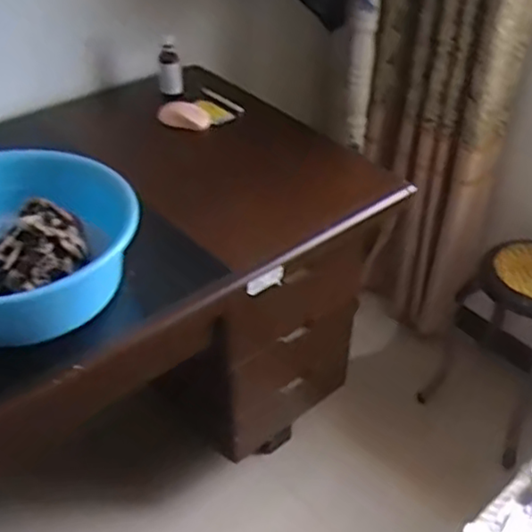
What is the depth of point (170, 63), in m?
1.343
